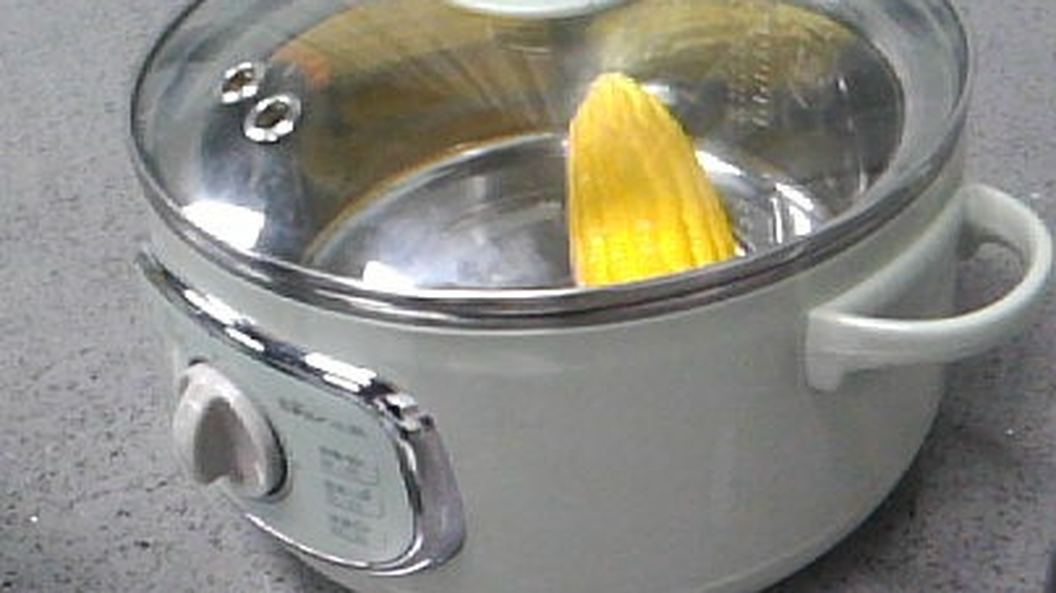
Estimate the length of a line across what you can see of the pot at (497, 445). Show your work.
Real span ≈ 24.1 cm
Edge pixels: (172, 437), (965, 41)
Span in pixels = sqrt((965 - 172)^2 + (437 - 41)^2) = 886 px
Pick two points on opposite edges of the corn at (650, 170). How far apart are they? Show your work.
Real span ≈ 4.2 cm
Edge pixels: (568, 189), (696, 160)
Span in pixels = sqrt((696 - 568)^2 + (189 - 160)^2) = 131 px
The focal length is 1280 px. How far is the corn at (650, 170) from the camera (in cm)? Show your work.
Distance from the camera = focal length * real span / span in pixels = 1280 * 4.2 / 131 = 41.0 cm
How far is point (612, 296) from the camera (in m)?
0.29
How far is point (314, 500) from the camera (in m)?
0.33
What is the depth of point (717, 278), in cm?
29.2
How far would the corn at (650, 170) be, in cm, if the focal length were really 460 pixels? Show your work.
Distance from the camera = focal length * real span / span in pixels = 460 * 4.2 / 131 = 14.7 cm
